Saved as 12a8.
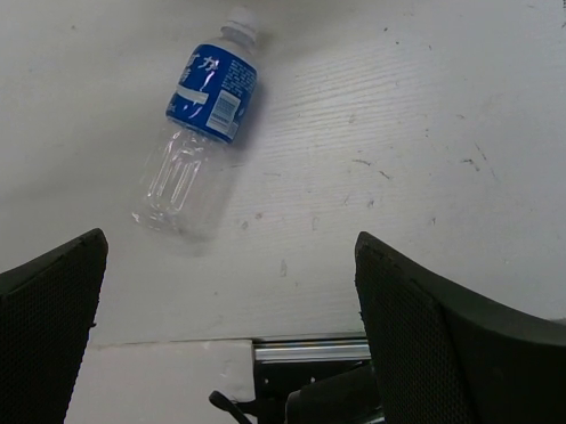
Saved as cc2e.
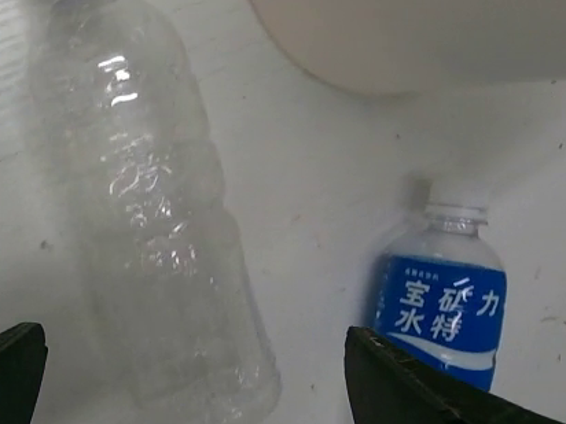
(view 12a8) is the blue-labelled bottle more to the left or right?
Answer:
Left
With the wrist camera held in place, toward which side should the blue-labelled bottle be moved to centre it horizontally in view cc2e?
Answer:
Left
